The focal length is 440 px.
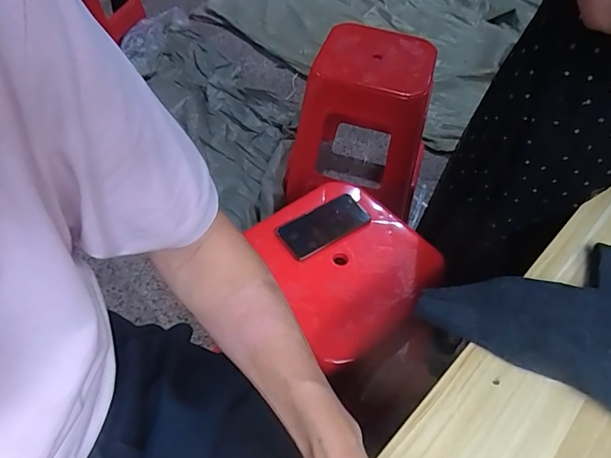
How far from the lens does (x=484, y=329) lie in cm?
42.5

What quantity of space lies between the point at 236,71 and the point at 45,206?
1.70m

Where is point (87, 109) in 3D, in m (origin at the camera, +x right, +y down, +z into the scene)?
(-0.120, -0.066, 0.250)

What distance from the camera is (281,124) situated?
1.60 m

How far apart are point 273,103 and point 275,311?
1427 millimetres

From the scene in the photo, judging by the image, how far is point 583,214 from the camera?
53.5 cm

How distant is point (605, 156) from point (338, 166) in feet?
3.57

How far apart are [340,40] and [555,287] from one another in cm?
94.6

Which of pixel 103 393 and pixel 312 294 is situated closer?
pixel 103 393

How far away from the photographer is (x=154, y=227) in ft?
1.09

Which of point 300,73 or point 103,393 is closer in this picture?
point 103,393

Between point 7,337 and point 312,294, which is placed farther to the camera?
point 312,294

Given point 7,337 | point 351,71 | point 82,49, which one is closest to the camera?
point 82,49

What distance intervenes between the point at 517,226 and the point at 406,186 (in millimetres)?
748

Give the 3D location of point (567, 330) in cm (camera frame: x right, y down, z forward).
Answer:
(25.5, 9.9, 41.8)

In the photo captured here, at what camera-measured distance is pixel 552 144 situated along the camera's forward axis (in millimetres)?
504

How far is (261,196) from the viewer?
1.36 meters

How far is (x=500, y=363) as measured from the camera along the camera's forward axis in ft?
1.37

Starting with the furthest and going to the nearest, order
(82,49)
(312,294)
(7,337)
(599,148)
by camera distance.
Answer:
(312,294)
(599,148)
(7,337)
(82,49)

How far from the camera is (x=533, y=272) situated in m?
0.49

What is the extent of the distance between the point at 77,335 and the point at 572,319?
43.4 cm

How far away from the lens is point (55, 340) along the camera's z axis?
0.959 ft

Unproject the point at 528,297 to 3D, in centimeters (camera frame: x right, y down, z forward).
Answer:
(22.9, 7.0, 44.3)
